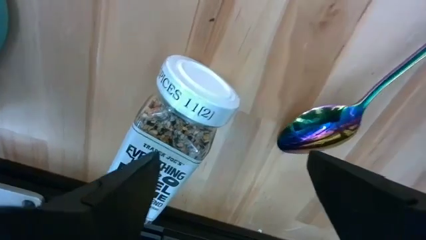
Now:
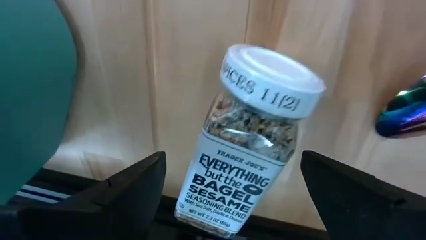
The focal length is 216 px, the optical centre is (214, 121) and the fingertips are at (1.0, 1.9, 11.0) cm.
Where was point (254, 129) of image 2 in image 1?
[178, 130]
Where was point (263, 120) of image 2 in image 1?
[187, 123]
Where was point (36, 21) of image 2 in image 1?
out of view
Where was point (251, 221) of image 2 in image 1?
[166, 210]
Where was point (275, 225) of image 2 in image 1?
[188, 217]
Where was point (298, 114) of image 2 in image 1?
[212, 123]
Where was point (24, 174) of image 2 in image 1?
out of view
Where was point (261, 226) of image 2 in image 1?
[172, 216]
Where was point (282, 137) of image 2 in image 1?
[201, 139]
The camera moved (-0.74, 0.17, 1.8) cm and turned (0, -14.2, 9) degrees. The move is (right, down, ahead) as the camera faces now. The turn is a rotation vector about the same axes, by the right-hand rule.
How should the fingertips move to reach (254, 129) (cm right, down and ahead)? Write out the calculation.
Same point in image 1: (178, 130)
Lens distortion: small
With the camera's turn undone = (178, 130) rotated by (0, 14.2, -9) degrees = (234, 131)
Shift in x = 234 − 254 = -20 px
Pixels from centre = 234 − 214 = 20 px
Depth = (focal length × move right − pixels from centre × move ahead) ÷ shift = (216 × (-0.74) − 20 × 1.8) ÷ (-20) = (-159.84 − 36) ÷ (-20) = -195.84 ÷ (-20) = 9.8 cm
Right of the camera = (x − centre x) × depth ÷ focal length = (254 − 214) × 9.8 ÷ 216 = 1.8 cm
Down from the camera = (y − centre y) × depth ÷ focal length = (129 − 121) × 9.8 ÷ 216 = 0.4 cm
From the fingertips = (right, down, depth) − fingertips = (1.8, 0.4, 9.8) − (1.0, 1.9, 11.0) = (0.8, -1.5, -1.2) cm
If I closed now, would that point be between the fingertips? no
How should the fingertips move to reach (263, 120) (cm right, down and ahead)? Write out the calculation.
Same point in image 1: (187, 123)
Lens distortion: small
With the camera's turn undone = (187, 123) rotated by (0, 14.2, -9) degrees = (241, 123)
Shift in x = 241 − 263 = -22 px
Pixels from centre = 241 − 214 = 27 px
Depth = (focal length × move right − pixels from centre × move ahead) ÷ shift = (216 × (-0.74) − 27 × 1.8) ÷ (-22) = (-159.84 − 48.6) ÷ (-22) = -208.44 ÷ (-22) = 9.5 cm
Right of the camera = (x − centre x) × depth ÷ focal length = (263 − 214) × 9.5 ÷ 216 = 2.2 cm
Down from the camera = (y − centre y) × depth ÷ focal length = (120 − 121) × 9.5 ÷ 216 = 0.0 cm
From the fingertips = (right, down, depth) − fingertips = (2.2, 0.0, 9.5) − (1.0, 1.9, 11.0) = (1.2, -1.9, -1.5) cm
If I closed now, would that point be between the fingertips? no
